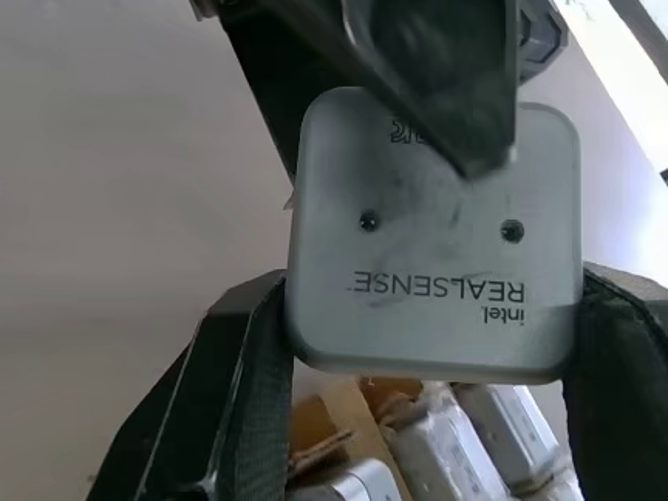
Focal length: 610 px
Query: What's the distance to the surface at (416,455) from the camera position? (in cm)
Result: roughly 21.8 centimetres
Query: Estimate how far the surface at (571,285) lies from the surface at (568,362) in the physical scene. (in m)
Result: roughly 0.011 metres
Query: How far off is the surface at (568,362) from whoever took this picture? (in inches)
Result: roughly 3.4 inches
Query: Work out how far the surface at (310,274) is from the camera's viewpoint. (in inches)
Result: roughly 3.6 inches
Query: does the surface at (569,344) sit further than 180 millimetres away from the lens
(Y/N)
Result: N
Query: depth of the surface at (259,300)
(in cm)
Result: roughly 8.8 centimetres
